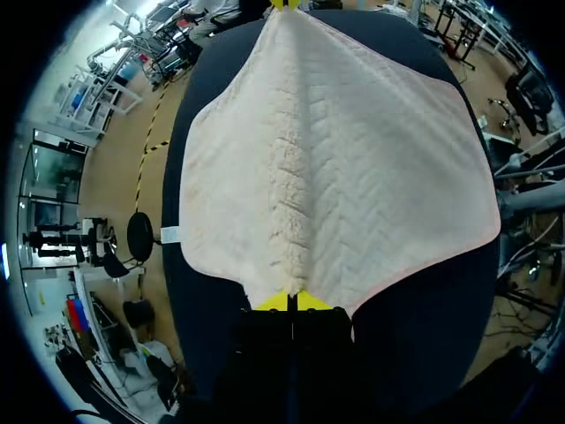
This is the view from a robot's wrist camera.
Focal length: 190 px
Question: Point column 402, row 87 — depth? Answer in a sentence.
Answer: Point column 402, row 87 appears at a camera distance of 17.6 centimetres.

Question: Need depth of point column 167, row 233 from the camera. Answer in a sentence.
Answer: The depth of point column 167, row 233 is 31.3 centimetres.

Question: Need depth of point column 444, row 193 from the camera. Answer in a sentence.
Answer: In this image, the depth of point column 444, row 193 is roughly 16.5 centimetres.

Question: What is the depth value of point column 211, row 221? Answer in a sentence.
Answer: Relative to the camera, point column 211, row 221 sits at a depth of 24.4 centimetres.

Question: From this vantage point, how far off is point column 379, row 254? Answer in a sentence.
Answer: The image puts point column 379, row 254 at a depth of 17.7 centimetres.

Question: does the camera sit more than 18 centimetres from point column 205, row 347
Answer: yep

